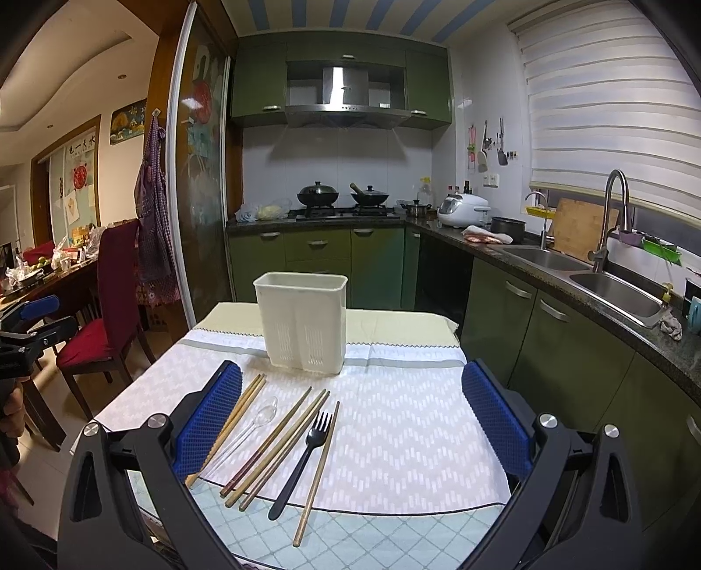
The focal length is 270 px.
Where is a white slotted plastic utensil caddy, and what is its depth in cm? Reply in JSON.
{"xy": [302, 307], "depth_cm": 40.4}
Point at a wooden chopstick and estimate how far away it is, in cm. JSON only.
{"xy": [327, 444], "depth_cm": 30.5}
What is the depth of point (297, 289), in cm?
39.2
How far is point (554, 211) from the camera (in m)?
1.116
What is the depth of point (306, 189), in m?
1.948
